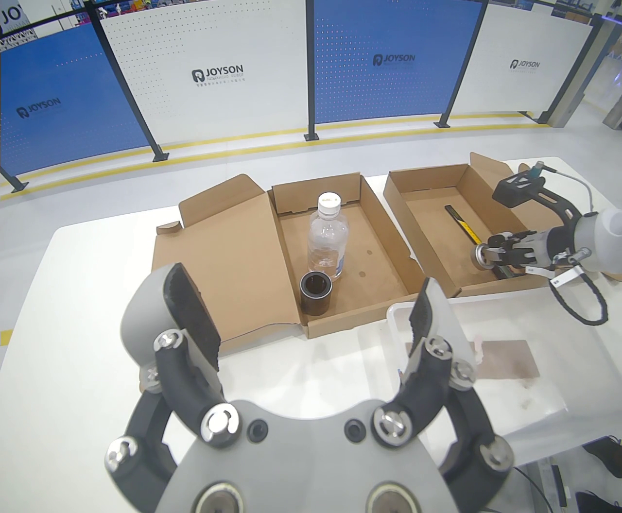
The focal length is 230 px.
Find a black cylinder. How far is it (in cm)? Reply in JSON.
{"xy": [315, 293], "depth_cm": 39.0}
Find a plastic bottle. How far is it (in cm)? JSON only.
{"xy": [327, 237], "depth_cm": 33.8}
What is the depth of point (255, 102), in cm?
202.8
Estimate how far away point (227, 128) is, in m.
2.165
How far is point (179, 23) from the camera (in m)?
1.499
